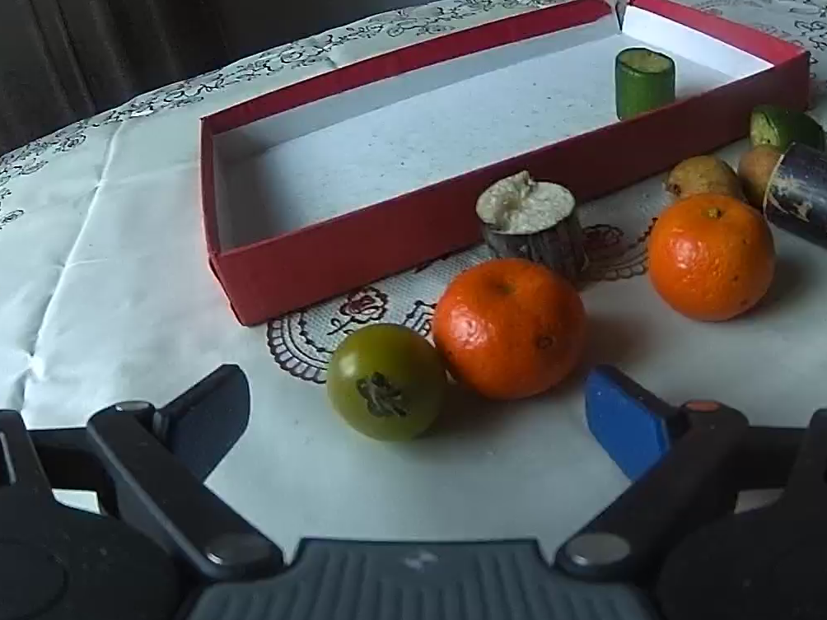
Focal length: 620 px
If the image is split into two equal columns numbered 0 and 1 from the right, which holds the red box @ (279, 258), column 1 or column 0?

column 1

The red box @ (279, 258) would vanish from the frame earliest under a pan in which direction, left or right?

right

